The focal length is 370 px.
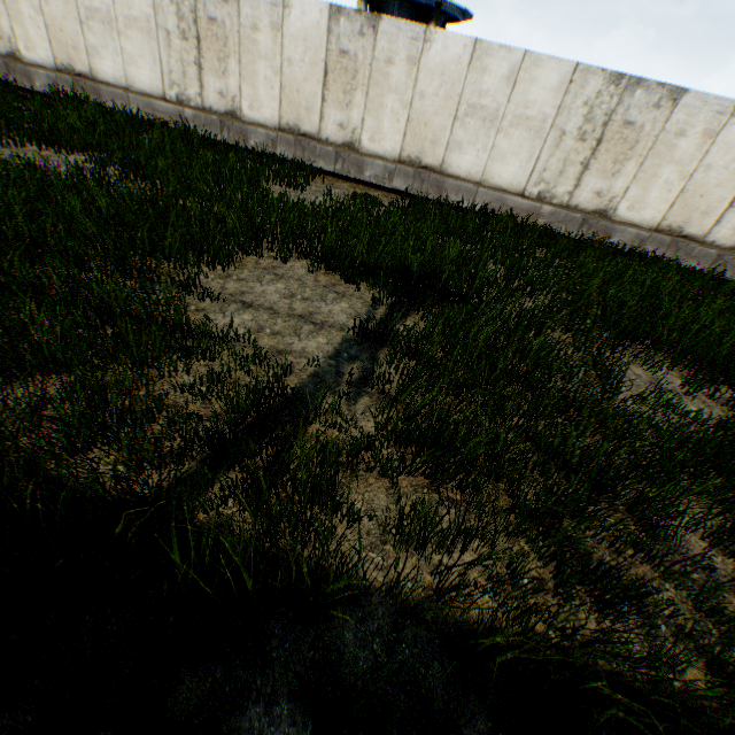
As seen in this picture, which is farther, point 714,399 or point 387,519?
point 714,399

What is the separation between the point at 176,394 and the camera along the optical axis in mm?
3447

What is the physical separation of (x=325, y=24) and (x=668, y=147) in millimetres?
9071

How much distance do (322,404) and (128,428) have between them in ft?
5.37

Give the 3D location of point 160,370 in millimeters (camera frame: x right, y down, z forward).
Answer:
(-1946, 27, 3449)

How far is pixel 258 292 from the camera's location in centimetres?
518

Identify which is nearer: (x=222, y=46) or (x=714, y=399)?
(x=714, y=399)

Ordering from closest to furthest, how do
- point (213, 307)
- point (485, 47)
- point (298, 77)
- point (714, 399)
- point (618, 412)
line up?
point (618, 412)
point (213, 307)
point (714, 399)
point (485, 47)
point (298, 77)

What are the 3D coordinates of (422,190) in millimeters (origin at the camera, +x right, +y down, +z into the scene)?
(1612, -5243, 10859)

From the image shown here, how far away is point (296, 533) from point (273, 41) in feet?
40.1

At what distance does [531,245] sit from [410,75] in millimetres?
5347

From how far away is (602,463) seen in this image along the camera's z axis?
137 inches

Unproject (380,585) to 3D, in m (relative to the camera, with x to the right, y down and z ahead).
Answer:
(0.09, 1.42, 2.39)

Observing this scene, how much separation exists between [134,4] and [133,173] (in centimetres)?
651

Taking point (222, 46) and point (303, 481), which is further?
point (222, 46)

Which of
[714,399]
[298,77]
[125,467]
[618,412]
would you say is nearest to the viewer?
[125,467]

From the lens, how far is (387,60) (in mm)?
9367

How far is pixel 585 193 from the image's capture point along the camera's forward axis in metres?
9.99

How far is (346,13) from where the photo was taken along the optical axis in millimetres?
9039

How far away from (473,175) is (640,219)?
4679 millimetres

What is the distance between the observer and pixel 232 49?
10016 millimetres

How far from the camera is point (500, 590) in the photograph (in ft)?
8.29

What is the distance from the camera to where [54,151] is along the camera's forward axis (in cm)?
818
